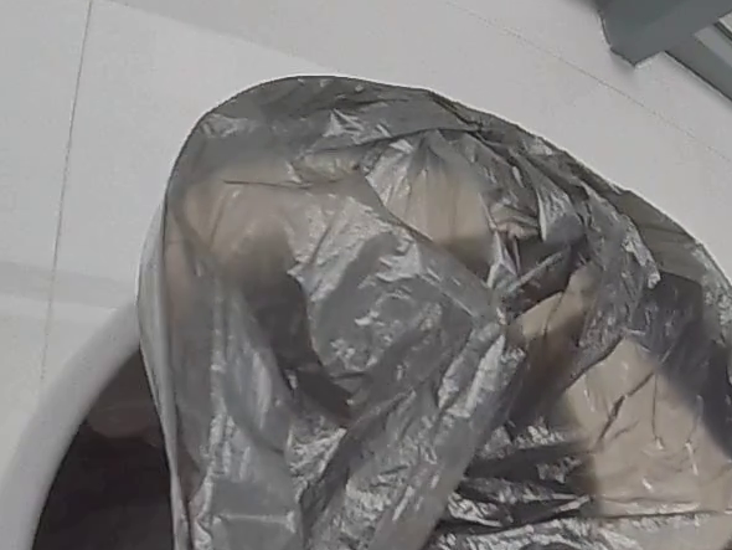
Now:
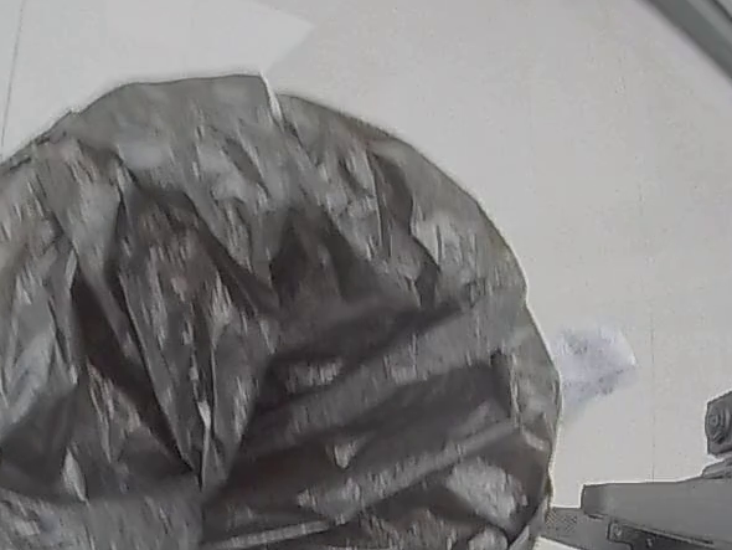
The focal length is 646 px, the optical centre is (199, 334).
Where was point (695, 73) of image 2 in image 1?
out of view
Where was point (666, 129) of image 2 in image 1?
[730, 220]
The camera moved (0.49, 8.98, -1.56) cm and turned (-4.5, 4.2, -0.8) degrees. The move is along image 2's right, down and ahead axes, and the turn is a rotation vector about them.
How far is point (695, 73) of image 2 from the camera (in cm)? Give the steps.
In image 1: out of view, so can't triangulate
Depth by eye ≈ 88.7 cm
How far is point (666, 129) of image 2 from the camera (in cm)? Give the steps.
In image 1: (730, 220)
Lens distortion: too large to triangulate
Depth by eye ≈ 79.0 cm
